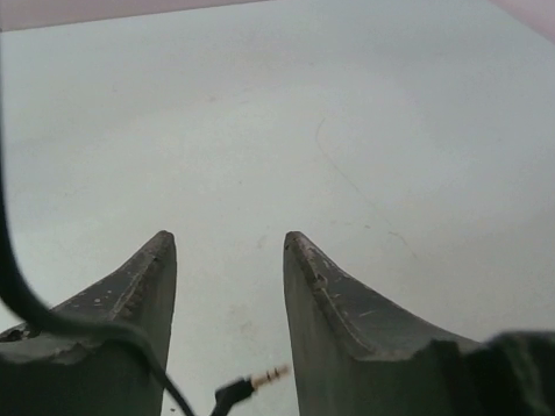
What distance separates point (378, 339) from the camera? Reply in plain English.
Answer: Close to 74 millimetres.
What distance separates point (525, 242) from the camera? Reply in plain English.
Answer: Close to 415 millimetres.
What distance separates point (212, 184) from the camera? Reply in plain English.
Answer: Close to 399 millimetres.
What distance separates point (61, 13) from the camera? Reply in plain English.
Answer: Close to 579 millimetres.
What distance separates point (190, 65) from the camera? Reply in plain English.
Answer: Close to 502 millimetres.
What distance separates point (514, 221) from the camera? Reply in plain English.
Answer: Close to 429 millimetres.
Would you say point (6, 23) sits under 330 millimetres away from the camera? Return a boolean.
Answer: false
